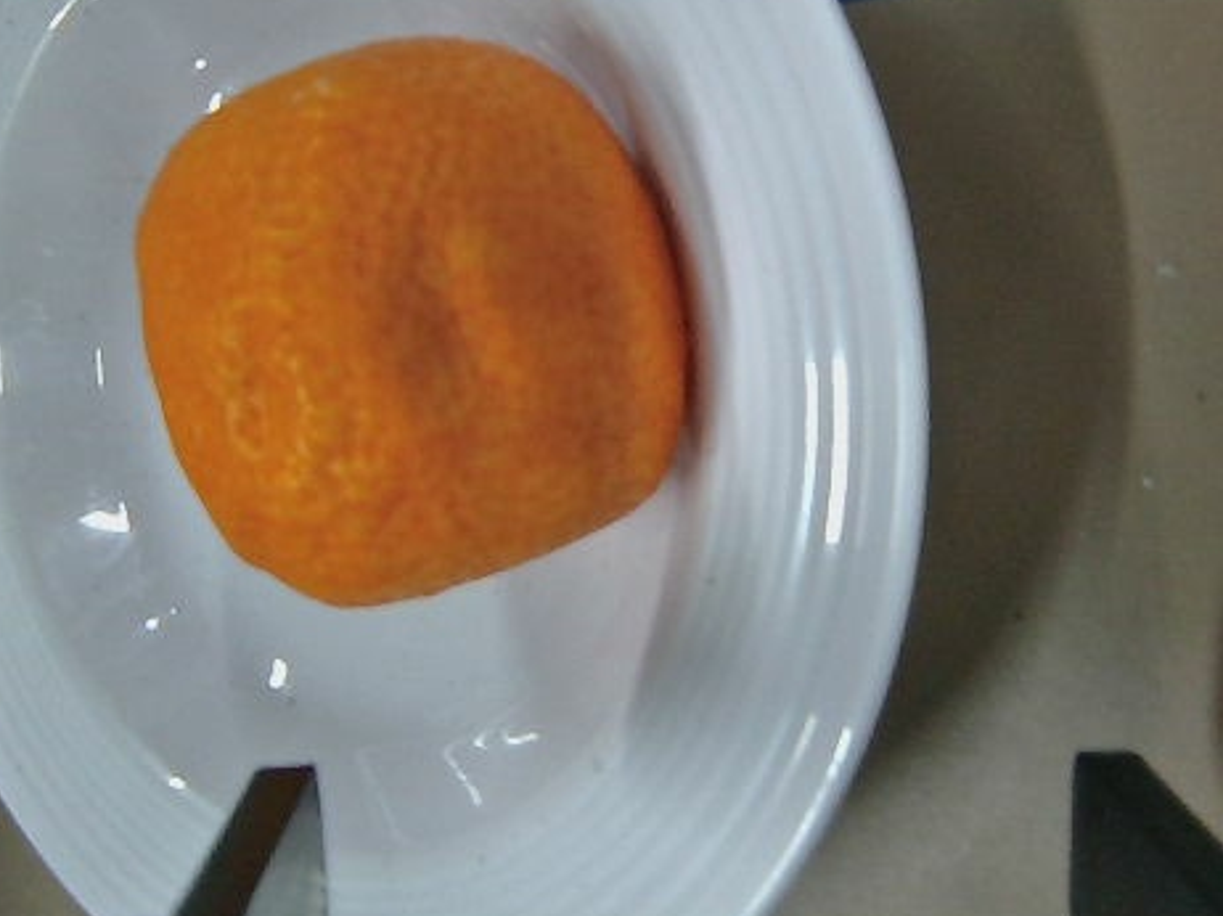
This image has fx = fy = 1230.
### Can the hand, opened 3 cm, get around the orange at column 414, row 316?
No

